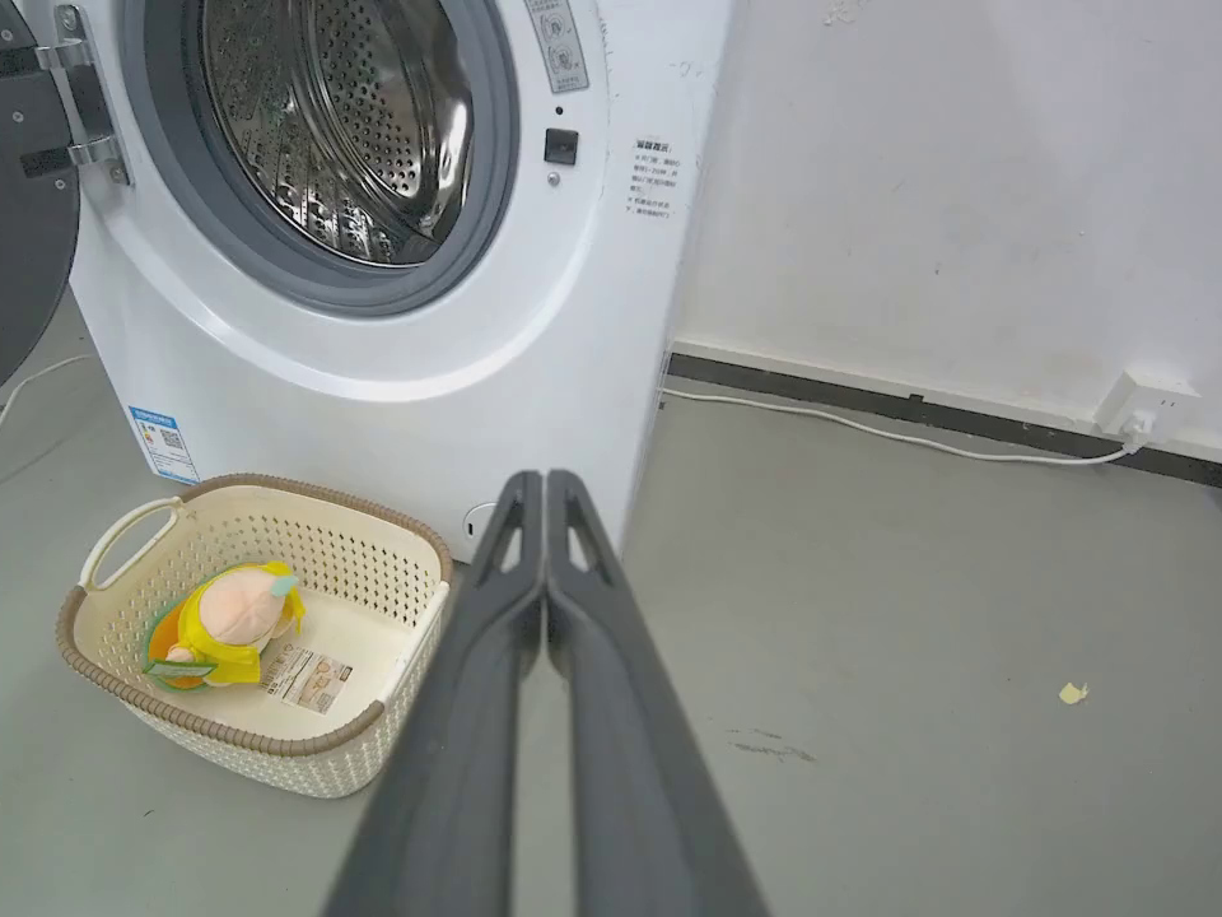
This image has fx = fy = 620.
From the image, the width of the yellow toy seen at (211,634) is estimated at 0.10m.
